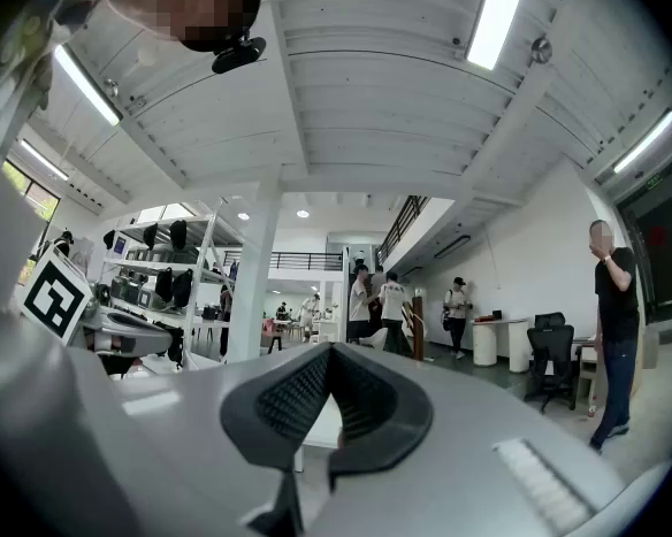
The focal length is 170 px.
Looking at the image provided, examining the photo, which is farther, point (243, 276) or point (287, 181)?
point (287, 181)

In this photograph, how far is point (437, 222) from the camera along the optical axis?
245.3 centimetres

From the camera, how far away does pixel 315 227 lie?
7.143 metres

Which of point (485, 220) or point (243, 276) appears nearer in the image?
point (243, 276)

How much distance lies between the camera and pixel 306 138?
1496mm

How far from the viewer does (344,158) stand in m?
1.741

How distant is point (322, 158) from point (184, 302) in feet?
6.320

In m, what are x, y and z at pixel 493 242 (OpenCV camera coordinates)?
(2.863, -0.447, 2.483)

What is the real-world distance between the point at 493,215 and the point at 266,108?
12.332 ft

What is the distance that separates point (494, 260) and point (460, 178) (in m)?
1.772

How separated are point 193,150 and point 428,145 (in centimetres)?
271.7

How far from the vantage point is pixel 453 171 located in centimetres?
173.1

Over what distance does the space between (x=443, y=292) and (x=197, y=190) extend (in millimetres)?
5456

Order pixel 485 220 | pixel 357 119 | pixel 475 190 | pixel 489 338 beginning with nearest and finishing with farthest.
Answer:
pixel 357 119
pixel 475 190
pixel 489 338
pixel 485 220

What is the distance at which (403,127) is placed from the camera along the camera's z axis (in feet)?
4.251

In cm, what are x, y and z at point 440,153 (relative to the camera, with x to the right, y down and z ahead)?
(116.2, -126.7, 151.6)

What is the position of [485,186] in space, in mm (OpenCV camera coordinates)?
(1981, -1059, 1721)

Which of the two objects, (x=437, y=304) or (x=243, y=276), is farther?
(x=437, y=304)

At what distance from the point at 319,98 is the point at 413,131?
37.29 inches

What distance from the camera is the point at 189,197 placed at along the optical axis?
1955mm

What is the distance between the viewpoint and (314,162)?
71.66 inches

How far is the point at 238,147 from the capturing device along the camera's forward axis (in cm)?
154.9

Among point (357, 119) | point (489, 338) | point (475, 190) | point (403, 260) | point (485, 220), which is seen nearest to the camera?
point (357, 119)
